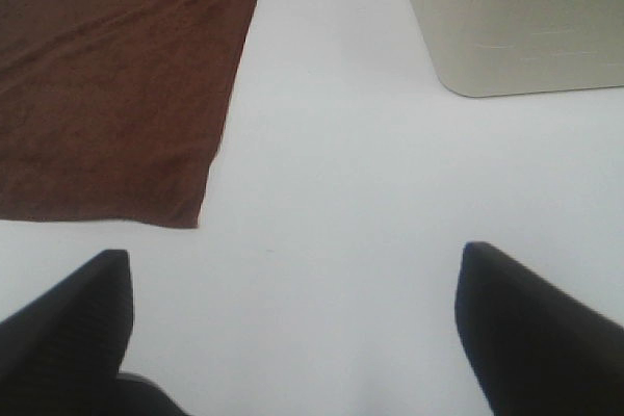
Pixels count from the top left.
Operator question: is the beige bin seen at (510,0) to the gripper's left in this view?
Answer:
no
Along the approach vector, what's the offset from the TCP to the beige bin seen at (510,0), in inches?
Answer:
around 10.9 inches
